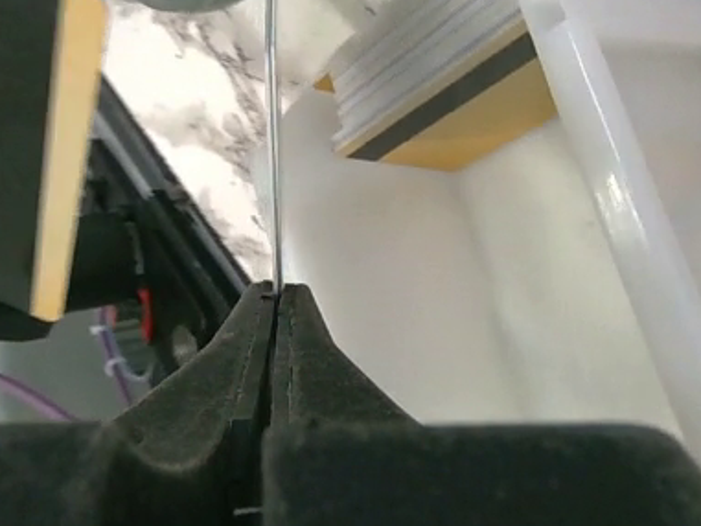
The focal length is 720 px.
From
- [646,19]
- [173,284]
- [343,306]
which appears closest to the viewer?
[646,19]

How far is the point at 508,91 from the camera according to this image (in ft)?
0.674

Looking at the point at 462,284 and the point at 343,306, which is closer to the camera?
the point at 343,306

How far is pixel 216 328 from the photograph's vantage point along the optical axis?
416mm

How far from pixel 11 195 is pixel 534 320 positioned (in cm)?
17.8

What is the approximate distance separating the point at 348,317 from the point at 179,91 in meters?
0.252

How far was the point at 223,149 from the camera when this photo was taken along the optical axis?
39.1cm

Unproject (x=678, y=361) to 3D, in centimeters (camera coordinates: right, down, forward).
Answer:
(5.7, 1.7, 13.1)

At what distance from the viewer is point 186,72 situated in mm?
409

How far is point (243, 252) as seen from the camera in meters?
0.390

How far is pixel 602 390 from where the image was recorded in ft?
0.769

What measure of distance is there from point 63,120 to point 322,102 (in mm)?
139

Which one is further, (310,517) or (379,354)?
(379,354)

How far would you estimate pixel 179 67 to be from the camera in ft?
1.366

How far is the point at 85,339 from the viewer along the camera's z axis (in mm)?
594

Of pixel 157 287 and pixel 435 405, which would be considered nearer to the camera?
pixel 435 405

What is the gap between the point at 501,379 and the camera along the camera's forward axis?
25.7 cm

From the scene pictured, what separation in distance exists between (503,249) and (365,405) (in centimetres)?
17.8

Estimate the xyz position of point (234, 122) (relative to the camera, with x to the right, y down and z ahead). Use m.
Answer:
(-0.062, -0.075, 0.378)

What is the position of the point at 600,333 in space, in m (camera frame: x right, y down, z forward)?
(0.078, 0.022, 0.231)

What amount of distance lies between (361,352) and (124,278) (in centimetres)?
28.5

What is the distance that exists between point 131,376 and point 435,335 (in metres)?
0.348

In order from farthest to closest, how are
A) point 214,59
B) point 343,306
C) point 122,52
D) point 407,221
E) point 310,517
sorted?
1. point 122,52
2. point 214,59
3. point 407,221
4. point 343,306
5. point 310,517
